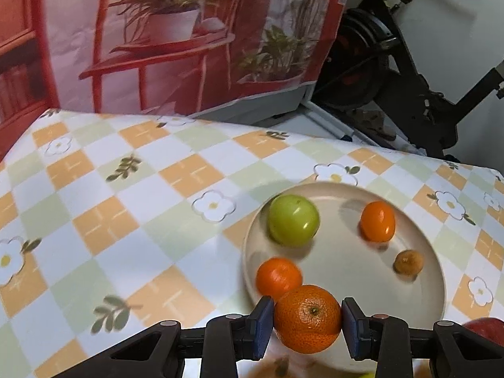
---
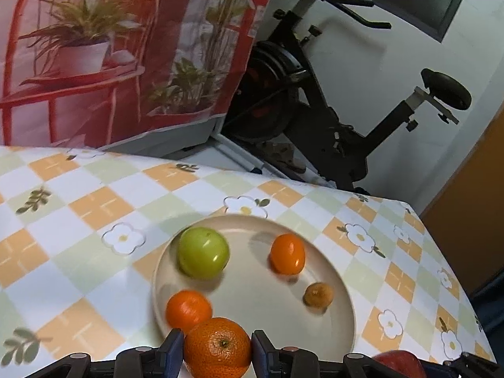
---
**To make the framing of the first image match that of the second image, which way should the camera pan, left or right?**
right

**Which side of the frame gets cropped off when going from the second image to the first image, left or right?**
right

